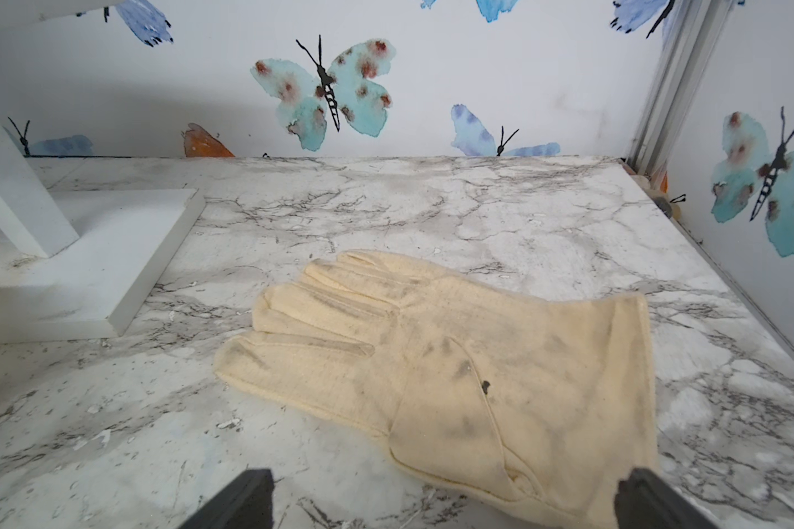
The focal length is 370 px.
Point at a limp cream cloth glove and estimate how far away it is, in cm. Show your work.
Position in the image: (448, 376)
Edges: (218, 351), (655, 422)
Size in the image = sqrt((655 - 218)^2 + (422 - 351)^2) = 443 px
True size: about 23.6 cm
Distance = focal length * true size / size in the image = 370 * 23.6 / 443 = 19.7 cm
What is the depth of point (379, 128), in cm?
43.7
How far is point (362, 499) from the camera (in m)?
0.17
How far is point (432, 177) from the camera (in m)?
0.40
